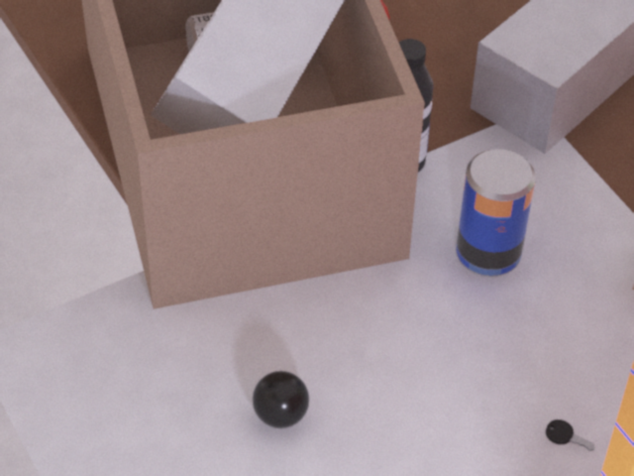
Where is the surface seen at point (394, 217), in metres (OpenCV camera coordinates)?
(0.075, -0.020, 1.529)

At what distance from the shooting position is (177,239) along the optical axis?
1469mm

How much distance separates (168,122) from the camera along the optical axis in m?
1.476

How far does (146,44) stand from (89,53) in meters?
0.064

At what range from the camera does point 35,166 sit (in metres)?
2.671

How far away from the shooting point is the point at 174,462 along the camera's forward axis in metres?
1.427

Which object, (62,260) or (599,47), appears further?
(62,260)

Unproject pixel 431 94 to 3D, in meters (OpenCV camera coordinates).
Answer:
(0.115, -0.143, 1.586)

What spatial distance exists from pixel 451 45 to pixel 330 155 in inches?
15.94

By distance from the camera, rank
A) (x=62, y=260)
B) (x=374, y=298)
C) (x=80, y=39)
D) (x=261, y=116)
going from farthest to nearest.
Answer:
(x=62, y=260), (x=80, y=39), (x=374, y=298), (x=261, y=116)

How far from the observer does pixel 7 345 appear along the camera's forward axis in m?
1.507

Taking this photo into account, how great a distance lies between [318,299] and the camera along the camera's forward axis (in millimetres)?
1549

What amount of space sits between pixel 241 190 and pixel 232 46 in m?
0.132

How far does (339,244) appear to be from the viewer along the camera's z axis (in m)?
1.538

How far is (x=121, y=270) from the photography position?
8.299ft

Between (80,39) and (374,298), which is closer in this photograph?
(374,298)

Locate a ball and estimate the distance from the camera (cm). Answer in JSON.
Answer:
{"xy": [280, 400], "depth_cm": 141.5}

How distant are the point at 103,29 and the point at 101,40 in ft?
0.176
